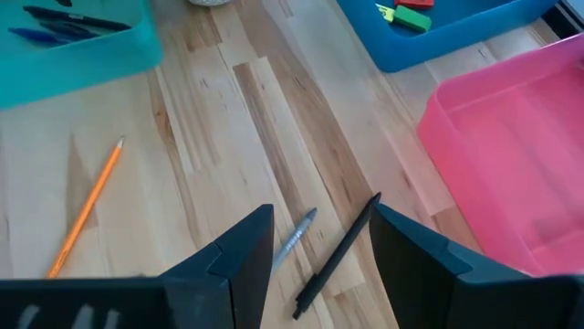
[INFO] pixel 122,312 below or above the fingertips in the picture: below
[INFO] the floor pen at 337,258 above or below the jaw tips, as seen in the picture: below
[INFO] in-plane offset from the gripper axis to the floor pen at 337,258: right 2.6 centimeters, down 12.7 centimeters
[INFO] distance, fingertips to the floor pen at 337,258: 18.9 centimeters
